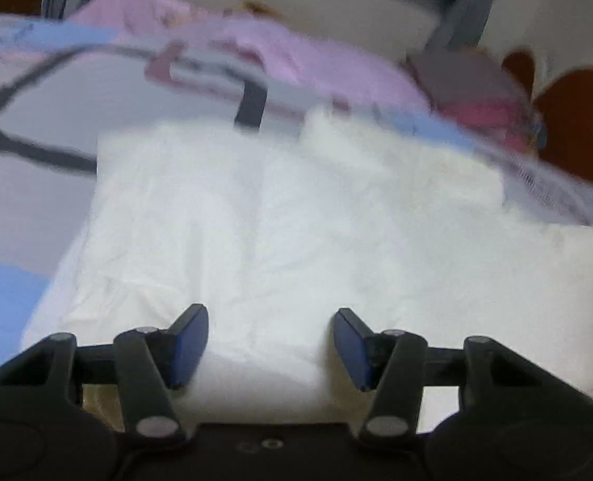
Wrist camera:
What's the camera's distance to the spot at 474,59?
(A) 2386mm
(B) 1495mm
B

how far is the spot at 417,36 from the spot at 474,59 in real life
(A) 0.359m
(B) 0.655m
A

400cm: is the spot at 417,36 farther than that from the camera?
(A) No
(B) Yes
A

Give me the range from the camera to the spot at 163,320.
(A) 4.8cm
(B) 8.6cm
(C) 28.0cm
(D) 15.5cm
D

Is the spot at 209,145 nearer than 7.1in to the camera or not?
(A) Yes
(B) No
B

